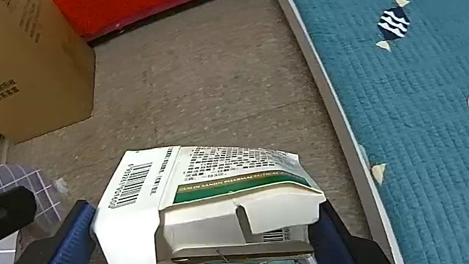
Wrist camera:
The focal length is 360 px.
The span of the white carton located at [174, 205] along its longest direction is 7.0 cm.
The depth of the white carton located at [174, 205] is 10.4 cm.
